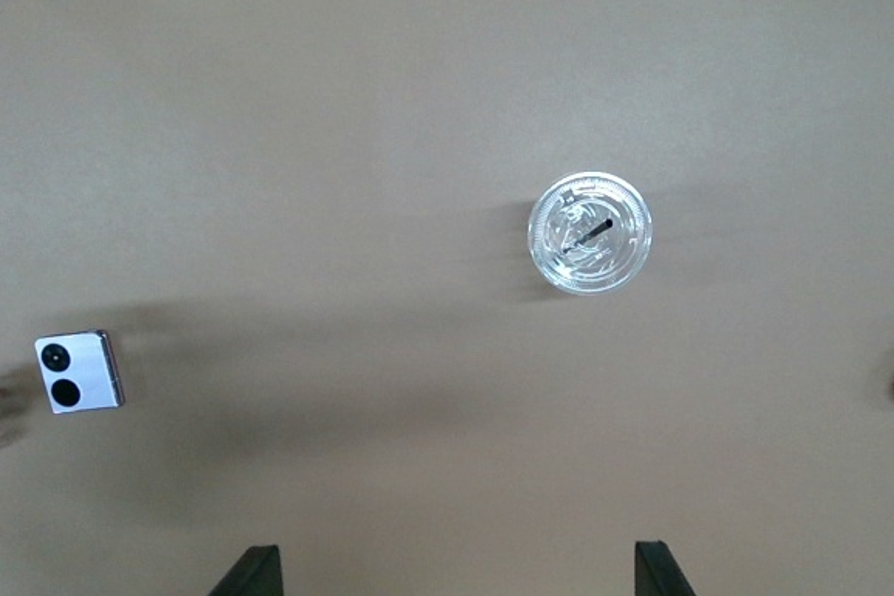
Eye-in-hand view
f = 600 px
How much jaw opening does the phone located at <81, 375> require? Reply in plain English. The real-world width of the phone located at <81, 375> is close to 7.9 centimeters.
